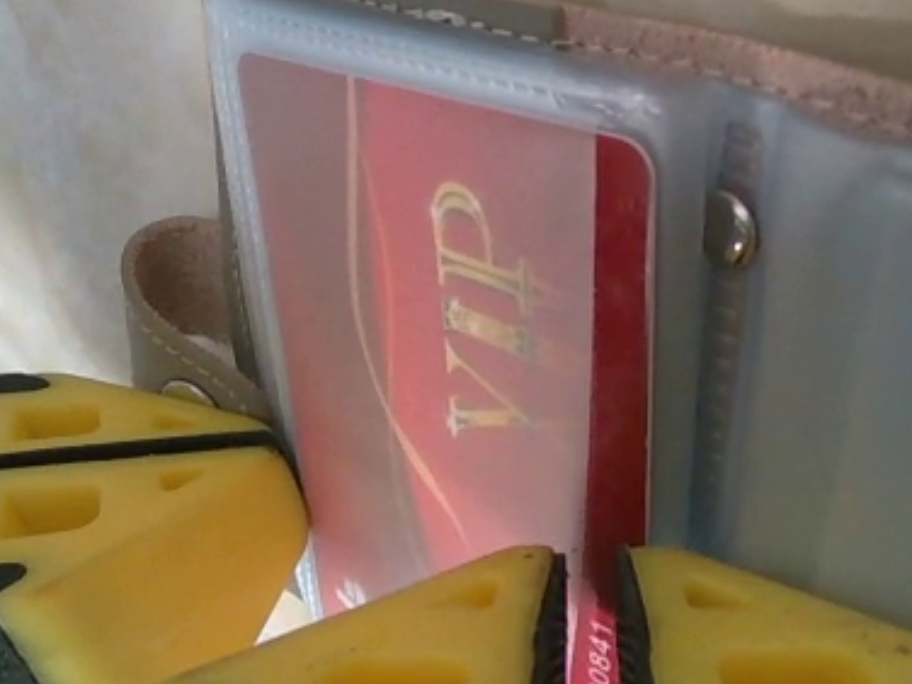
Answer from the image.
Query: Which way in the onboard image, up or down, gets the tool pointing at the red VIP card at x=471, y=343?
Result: up
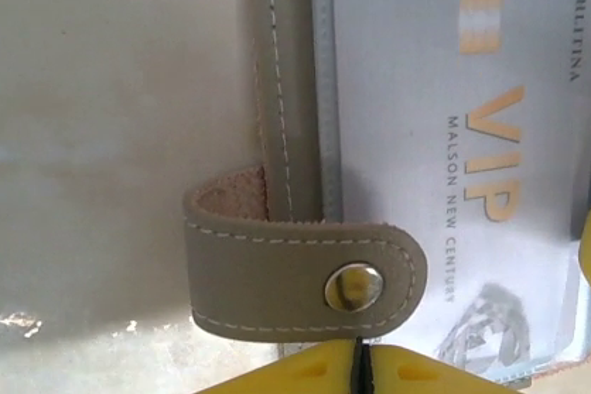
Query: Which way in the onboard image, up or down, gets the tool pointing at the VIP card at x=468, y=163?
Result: up
